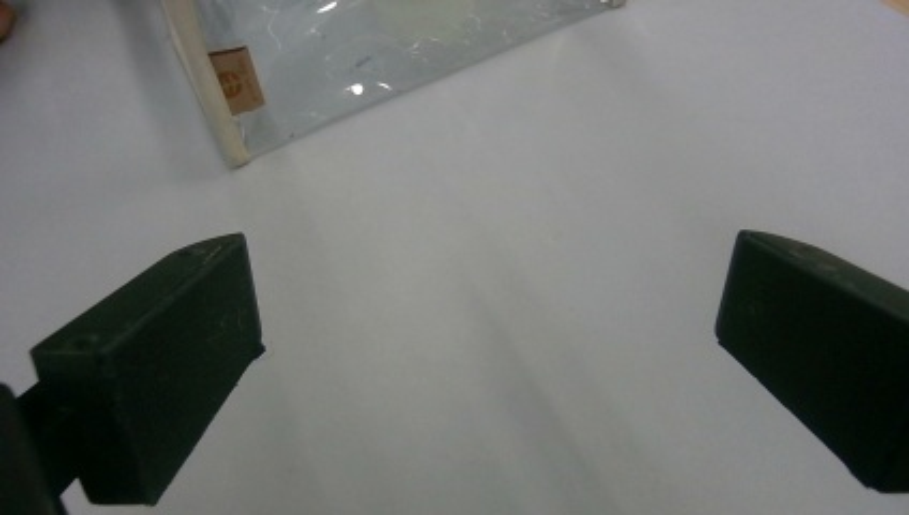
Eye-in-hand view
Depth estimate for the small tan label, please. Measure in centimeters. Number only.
21.7
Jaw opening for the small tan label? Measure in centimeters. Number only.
1.5
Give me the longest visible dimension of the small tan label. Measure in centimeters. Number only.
2.9
